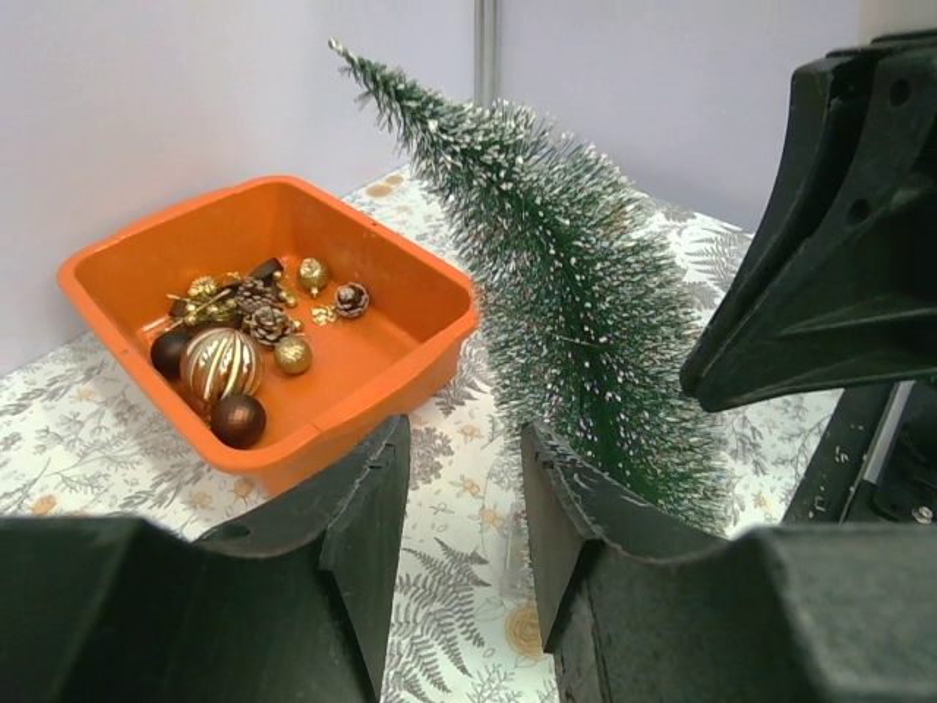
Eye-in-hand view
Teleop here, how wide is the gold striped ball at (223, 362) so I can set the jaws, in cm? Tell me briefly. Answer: About 7 centimeters, judging by the image.
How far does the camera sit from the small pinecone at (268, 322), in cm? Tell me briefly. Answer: Estimated at 60 centimeters.
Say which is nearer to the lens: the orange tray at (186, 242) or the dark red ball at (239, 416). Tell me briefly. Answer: the dark red ball
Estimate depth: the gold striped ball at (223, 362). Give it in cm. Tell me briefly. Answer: 53 centimeters from the camera.
